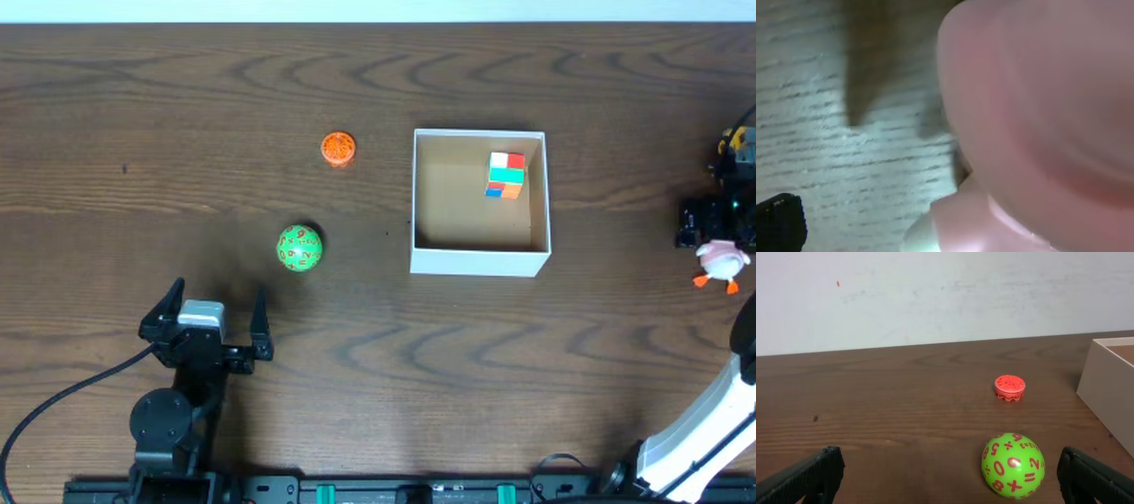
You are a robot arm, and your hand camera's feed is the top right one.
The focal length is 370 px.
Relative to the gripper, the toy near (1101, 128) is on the right.
